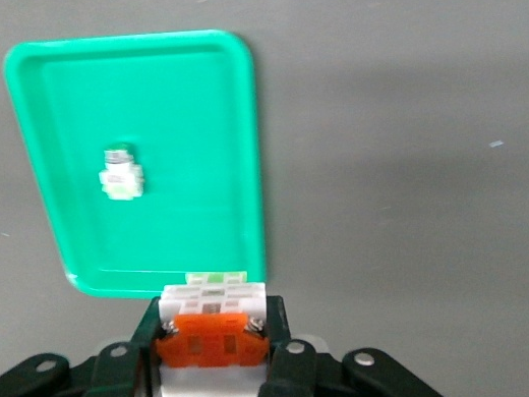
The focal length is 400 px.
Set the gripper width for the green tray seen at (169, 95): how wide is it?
around 26.4 cm
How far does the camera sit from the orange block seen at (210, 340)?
around 12.5 cm
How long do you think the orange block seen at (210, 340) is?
around 3.8 cm
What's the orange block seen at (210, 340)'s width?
around 1.8 cm
